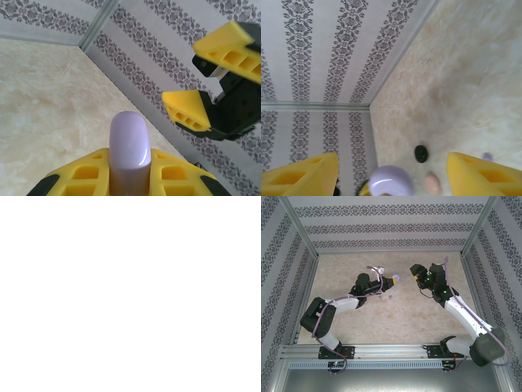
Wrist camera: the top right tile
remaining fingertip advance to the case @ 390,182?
Looks like 0.039m.
